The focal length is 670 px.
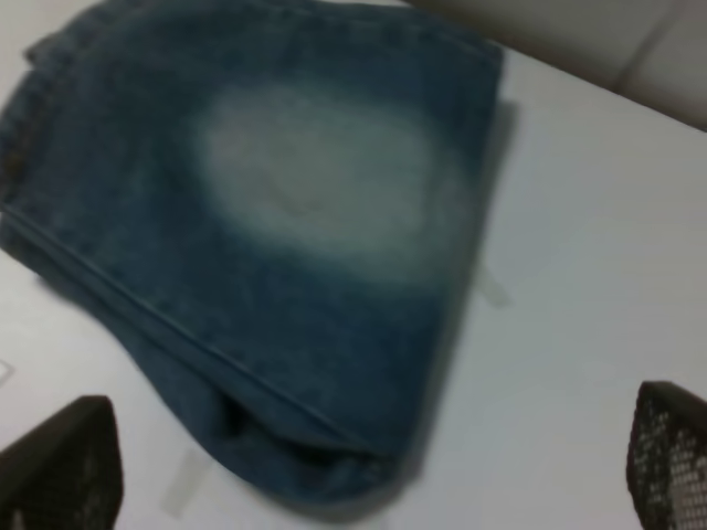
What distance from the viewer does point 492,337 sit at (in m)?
0.370

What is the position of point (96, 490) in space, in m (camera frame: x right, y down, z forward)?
(-0.037, 0.032, 0.098)

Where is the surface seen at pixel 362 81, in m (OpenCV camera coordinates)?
(0.004, -0.101, 0.371)

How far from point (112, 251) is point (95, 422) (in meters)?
0.271

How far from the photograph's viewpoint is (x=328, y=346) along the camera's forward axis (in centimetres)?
32.2

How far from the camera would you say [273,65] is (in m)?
0.380

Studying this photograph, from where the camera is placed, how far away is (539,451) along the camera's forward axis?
13.72 inches

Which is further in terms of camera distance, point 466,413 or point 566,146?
point 566,146

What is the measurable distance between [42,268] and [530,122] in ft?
0.975

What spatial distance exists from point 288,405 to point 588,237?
0.674 feet

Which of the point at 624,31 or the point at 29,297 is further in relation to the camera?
the point at 624,31

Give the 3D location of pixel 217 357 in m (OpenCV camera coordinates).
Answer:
(-0.066, 0.043, 0.319)

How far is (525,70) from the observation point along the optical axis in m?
0.438

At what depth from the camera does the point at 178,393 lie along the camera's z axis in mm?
318

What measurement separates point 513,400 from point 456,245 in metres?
0.088

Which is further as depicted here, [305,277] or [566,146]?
[566,146]

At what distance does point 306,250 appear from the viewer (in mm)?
342

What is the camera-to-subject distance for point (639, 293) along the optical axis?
1.267 feet

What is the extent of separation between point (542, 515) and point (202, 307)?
197 mm

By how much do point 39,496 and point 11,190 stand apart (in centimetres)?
31.5

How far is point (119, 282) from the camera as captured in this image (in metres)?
0.346
